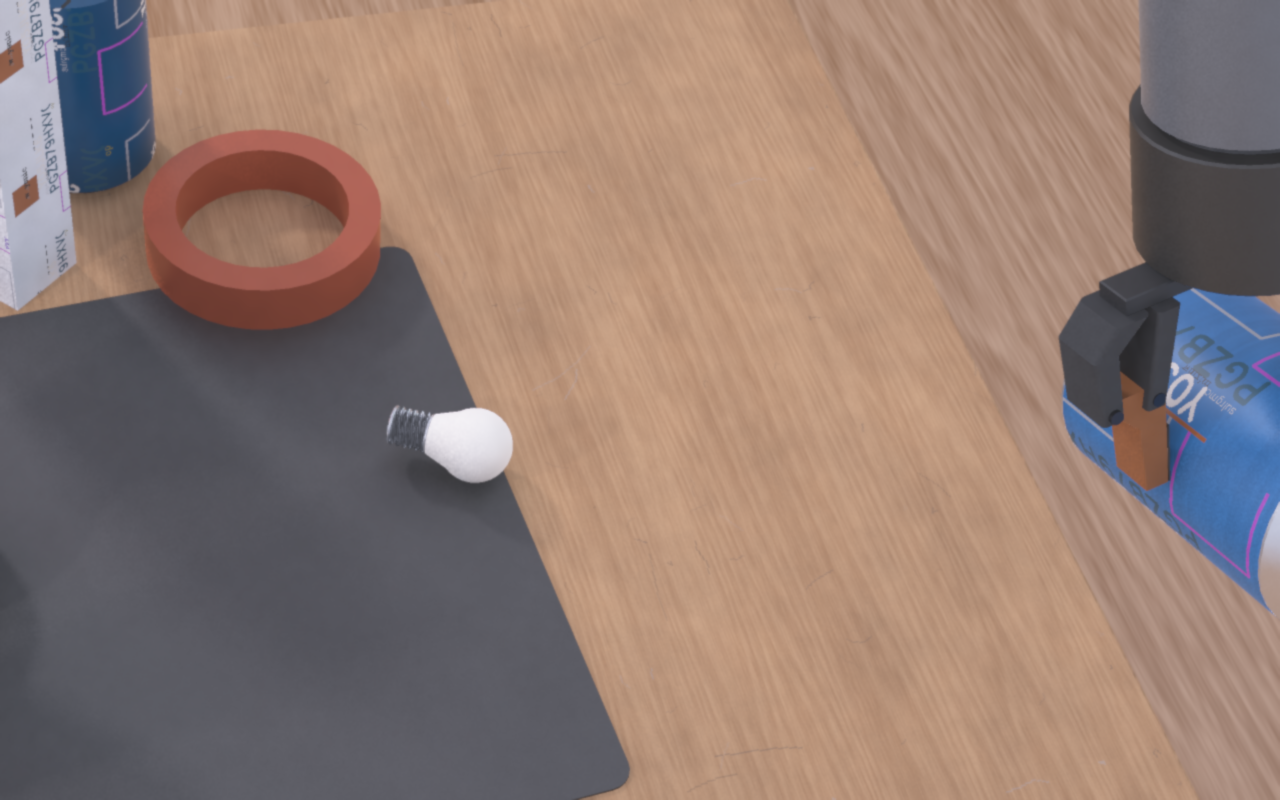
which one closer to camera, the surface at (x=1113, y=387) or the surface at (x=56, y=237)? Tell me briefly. the surface at (x=1113, y=387)
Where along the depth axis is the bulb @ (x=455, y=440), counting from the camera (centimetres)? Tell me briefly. About 99.6 cm from the camera.
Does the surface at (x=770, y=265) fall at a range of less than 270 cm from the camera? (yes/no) yes
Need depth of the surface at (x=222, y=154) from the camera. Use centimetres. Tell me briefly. 110.2 cm from the camera.
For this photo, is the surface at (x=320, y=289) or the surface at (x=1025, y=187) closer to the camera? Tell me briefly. The surface at (x=320, y=289) is closer to the camera.
